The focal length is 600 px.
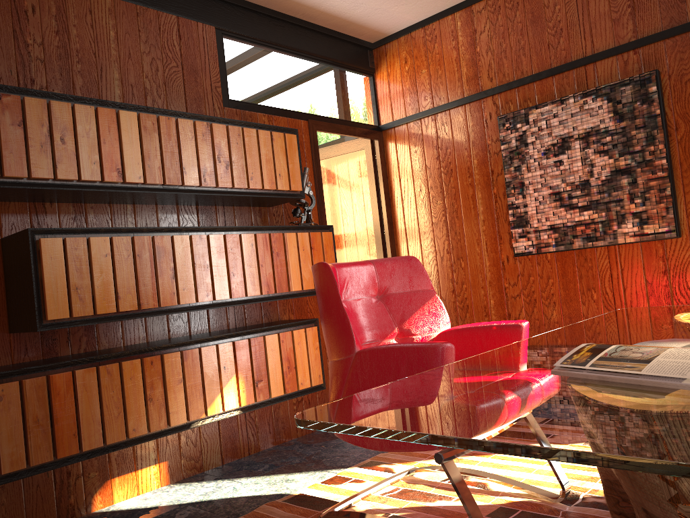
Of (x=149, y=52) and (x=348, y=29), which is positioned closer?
(x=149, y=52)

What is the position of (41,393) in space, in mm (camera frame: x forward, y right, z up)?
(2198, -1116, -494)

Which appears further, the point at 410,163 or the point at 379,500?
the point at 410,163

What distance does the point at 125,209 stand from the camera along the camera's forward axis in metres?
2.85

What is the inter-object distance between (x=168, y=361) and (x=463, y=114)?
2.45 metres

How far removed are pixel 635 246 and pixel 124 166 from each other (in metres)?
2.61

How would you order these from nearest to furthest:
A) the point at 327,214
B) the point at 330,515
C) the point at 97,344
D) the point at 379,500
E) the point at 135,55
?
the point at 330,515
the point at 379,500
the point at 97,344
the point at 135,55
the point at 327,214

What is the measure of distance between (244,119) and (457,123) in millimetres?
1415

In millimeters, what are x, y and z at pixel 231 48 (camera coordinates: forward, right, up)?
(3457, -657, 1214)

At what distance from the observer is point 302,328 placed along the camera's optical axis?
10.4 ft

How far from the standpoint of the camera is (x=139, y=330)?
112 inches

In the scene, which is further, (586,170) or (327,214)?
(327,214)

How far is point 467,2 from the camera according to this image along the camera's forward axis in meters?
3.82

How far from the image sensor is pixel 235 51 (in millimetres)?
3476

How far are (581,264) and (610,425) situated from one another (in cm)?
278

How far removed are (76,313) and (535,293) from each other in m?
2.55

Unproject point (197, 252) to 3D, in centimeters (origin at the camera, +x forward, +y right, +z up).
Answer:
(275, -68, 3)

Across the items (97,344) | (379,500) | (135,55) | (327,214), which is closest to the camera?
(379,500)

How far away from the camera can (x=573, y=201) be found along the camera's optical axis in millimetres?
3372

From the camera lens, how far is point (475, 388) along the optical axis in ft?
3.92

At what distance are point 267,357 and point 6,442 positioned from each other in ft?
3.95

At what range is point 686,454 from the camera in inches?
27.1

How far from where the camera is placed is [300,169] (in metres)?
3.31
